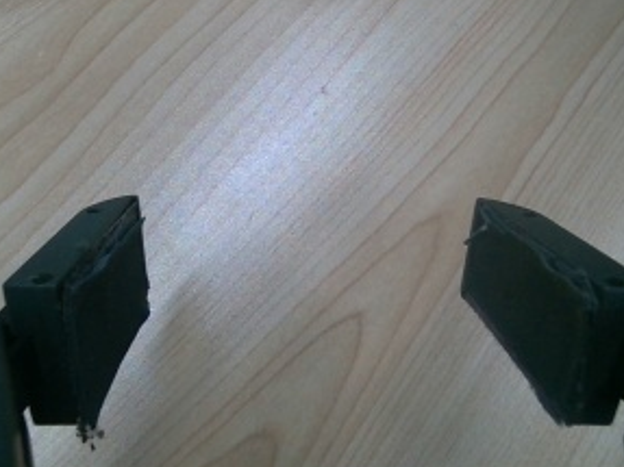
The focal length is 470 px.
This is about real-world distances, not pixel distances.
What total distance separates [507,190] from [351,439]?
0.090 m

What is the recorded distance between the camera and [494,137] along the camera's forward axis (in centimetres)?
15.9

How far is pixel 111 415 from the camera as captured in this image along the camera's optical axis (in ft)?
0.387

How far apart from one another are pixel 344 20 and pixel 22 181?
117mm

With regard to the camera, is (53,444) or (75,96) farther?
(75,96)

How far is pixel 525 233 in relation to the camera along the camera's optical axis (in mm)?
88

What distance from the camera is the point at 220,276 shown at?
0.133 meters

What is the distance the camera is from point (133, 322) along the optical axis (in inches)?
3.83

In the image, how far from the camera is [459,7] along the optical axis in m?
0.174

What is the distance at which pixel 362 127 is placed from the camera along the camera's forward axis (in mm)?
153

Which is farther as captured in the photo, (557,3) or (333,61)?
(557,3)

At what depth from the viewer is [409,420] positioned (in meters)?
0.129

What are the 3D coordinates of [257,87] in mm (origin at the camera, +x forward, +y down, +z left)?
(152, -47, 18)

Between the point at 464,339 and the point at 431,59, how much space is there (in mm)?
94

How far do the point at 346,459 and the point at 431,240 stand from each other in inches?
2.62

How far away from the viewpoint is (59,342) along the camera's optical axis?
0.229ft

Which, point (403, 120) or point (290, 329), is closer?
point (290, 329)

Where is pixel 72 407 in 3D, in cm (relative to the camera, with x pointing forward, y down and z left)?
(7.3, 2.8, 3.9)

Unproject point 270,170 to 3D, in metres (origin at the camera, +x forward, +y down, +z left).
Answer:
(0.144, -0.019, 0.013)

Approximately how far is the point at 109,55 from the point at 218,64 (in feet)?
0.116

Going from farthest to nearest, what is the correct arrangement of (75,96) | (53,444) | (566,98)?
(566,98) → (75,96) → (53,444)

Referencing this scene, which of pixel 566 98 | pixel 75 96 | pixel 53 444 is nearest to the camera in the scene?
pixel 53 444

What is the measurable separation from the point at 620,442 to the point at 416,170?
0.095 meters
